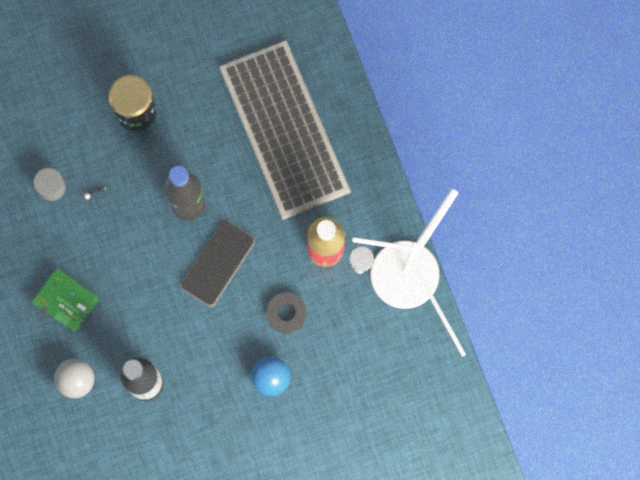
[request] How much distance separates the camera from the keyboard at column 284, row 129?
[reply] 2.9 m
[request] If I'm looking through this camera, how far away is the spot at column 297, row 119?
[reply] 2.9 m
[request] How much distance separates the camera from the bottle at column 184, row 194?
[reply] 2.8 m
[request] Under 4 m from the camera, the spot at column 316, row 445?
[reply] Yes
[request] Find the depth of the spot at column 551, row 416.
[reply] 3.8 m
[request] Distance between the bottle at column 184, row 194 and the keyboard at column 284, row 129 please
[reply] 0.3 m
